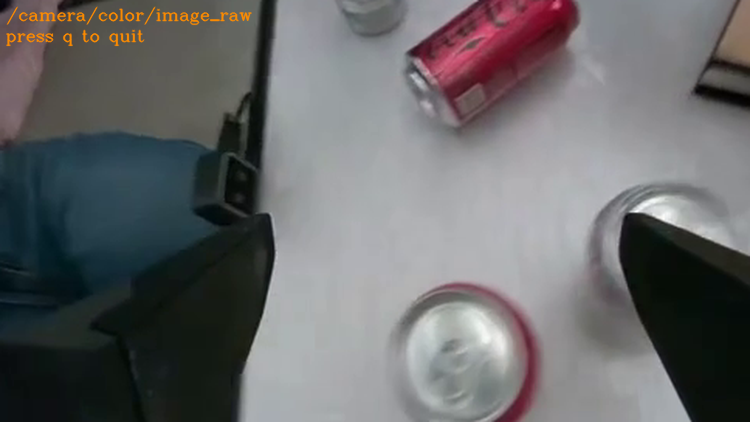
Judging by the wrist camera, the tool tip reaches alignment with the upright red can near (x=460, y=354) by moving down.
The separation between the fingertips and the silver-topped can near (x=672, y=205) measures fifteen centimetres.
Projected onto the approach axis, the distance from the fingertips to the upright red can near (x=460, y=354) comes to seven centimetres.
